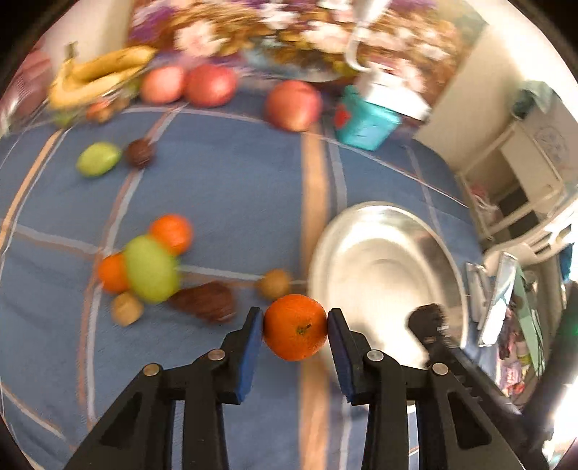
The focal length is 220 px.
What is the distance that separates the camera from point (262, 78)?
27.8cm

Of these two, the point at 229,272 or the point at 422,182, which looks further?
the point at 422,182

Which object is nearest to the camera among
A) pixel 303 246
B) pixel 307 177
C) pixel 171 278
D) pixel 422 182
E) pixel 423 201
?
pixel 171 278

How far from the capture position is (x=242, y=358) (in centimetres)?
7.5

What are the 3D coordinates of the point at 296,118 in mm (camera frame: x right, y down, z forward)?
(5, -179, 255)

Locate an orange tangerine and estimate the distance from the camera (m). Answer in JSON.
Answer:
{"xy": [294, 327], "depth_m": 0.113}

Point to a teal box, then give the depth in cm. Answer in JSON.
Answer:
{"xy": [365, 123], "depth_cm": 27.2}

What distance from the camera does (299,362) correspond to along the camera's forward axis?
0.575ft

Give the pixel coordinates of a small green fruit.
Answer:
(98,163)

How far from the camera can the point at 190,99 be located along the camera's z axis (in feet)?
0.796

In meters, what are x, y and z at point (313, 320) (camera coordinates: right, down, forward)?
(0.011, 0.036, 0.116)

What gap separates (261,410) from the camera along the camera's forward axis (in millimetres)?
149

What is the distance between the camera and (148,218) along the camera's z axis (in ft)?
0.585

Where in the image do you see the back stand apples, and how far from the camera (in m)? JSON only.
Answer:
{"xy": [293, 105], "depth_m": 0.241}

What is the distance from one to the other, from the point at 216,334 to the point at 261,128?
10.11 inches

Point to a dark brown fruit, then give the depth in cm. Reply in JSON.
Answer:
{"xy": [206, 302], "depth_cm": 15.0}

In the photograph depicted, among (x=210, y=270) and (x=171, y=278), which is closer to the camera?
(x=171, y=278)

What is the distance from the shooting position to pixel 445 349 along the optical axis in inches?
4.43

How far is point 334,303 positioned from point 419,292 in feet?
0.426

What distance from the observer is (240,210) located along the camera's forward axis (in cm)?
21.0

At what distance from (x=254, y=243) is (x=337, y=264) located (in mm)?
85

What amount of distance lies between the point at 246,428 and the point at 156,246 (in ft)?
0.522

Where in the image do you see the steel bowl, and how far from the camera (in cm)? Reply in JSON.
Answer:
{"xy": [383, 268], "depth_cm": 24.2}
